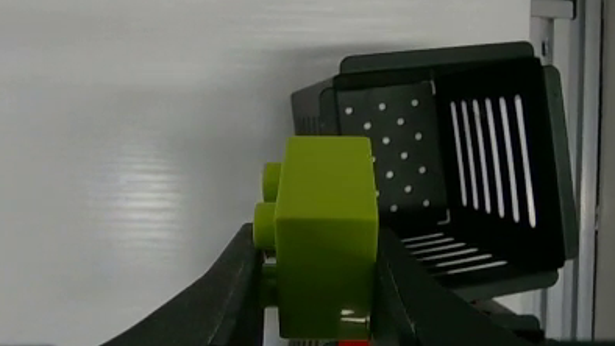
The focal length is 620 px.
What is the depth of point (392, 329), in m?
0.09
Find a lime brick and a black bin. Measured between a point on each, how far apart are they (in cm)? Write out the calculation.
Lime brick: at (320, 215), depth ~ 11.5 cm
Black bin: at (504, 153), depth ~ 25.0 cm
Gap in the image plane ~ 7.4 cm
Depth gap = 25.0 - 11.5 = 13.5 cm
Distance = sqrt(gap in the image plane**2 + depth gap**2) = sqrt(7.4**2 + 13.5**2) = 15.4 cm
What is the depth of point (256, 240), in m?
0.12
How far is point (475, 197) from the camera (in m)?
0.28
